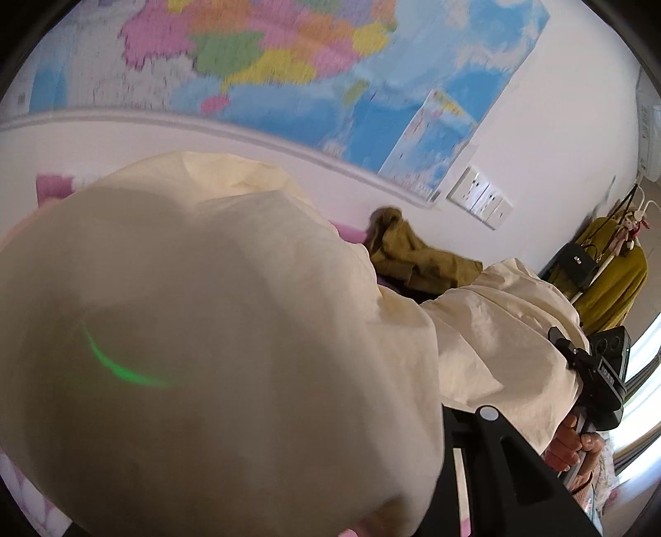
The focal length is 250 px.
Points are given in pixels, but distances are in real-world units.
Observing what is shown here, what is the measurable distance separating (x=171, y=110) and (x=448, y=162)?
46.8 centimetres

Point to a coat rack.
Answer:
(605, 265)

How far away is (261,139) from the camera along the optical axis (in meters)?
0.307

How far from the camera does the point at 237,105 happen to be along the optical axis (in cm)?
26.0

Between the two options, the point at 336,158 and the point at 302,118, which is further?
the point at 336,158

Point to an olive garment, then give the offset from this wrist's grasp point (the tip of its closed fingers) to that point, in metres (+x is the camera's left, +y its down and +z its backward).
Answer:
[421, 260], offset (-0.165, -0.074, -0.309)

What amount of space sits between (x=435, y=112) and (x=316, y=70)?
0.206m

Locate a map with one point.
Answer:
[288, 62]

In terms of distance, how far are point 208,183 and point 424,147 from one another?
36.7cm

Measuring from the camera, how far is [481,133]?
36.4 cm

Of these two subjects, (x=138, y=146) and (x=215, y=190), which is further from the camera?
(x=138, y=146)

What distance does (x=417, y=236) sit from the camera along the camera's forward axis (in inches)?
20.35

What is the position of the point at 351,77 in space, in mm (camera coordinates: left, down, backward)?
(-29, -282, -264)

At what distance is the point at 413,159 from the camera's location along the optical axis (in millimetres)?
387

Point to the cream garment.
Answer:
(206, 310)

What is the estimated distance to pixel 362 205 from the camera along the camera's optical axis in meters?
0.439

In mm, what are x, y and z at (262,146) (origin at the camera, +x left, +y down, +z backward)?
(97, -192, -315)

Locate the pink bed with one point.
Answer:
[54,186]

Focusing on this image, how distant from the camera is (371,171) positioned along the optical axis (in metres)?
0.391

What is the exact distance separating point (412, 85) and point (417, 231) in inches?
12.22

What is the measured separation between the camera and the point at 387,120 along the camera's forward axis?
12.84 inches

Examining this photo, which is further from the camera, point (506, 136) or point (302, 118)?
point (506, 136)
